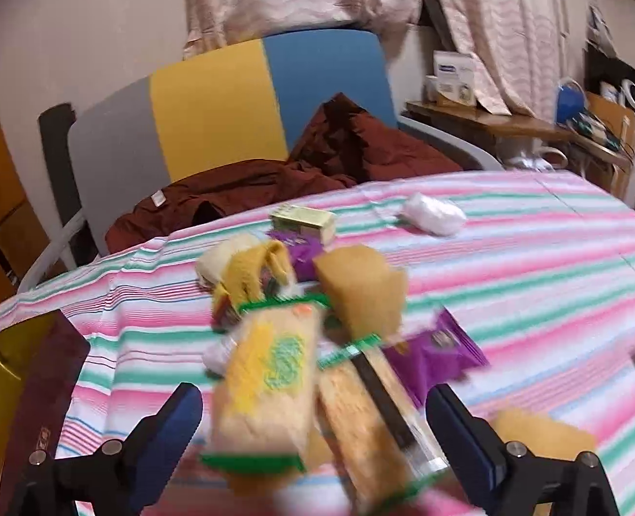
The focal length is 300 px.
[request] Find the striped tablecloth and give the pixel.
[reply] <537, 272>
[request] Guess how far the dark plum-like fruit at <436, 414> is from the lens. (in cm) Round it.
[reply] not in this picture
